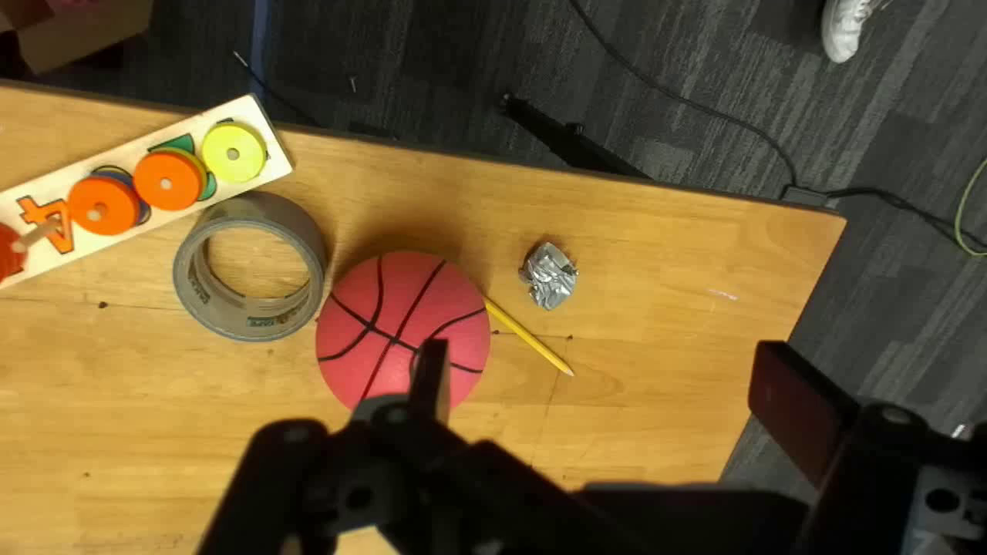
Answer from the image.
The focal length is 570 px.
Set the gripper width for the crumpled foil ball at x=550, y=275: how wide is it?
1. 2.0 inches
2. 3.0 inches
1. 2.0 inches
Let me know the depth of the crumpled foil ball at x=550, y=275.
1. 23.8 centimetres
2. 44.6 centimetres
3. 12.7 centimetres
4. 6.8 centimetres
2. 44.6 centimetres
